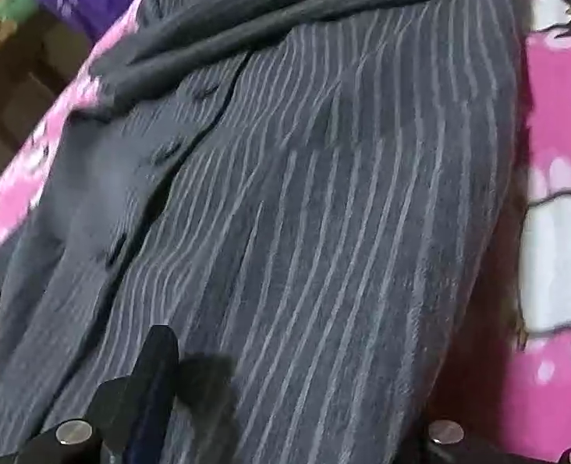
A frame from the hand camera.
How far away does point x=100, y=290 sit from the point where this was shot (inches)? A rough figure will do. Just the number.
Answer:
8
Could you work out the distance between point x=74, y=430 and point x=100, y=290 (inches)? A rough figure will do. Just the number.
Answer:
5
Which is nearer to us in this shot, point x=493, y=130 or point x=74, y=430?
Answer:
point x=74, y=430
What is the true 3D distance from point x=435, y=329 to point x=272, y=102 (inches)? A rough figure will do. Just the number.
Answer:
7
